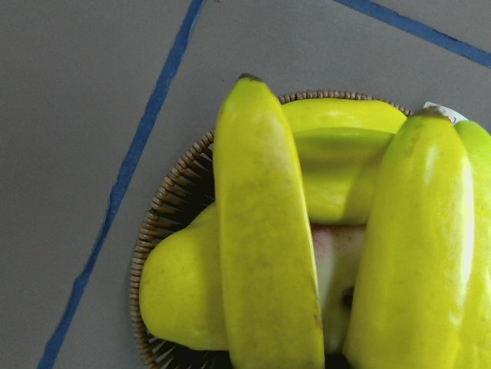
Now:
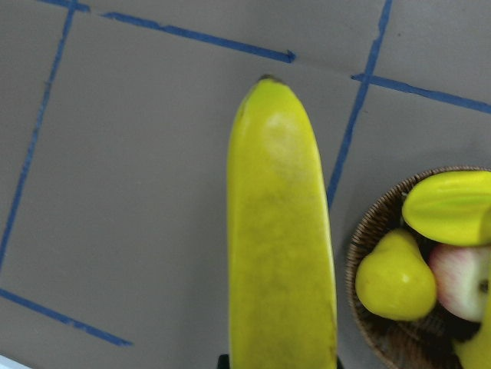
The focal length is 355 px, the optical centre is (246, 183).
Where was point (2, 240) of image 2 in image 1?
out of view
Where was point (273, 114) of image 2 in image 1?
moved
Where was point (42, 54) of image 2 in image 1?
out of view
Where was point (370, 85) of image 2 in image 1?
out of view
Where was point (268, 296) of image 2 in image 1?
moved
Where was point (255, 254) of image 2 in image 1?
moved
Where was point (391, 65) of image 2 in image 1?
out of view
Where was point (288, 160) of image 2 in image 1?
moved
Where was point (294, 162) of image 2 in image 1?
moved
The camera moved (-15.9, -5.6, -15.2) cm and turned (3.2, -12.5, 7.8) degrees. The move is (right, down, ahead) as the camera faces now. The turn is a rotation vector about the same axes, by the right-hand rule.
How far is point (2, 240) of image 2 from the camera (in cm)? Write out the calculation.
Match in image 1: out of view, so can't triangulate
Depth by eye ≈ 50.6 cm
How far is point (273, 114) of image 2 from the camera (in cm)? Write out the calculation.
Match in image 1: it moved, so can't triangulate
Depth by eye ≈ 13.4 cm
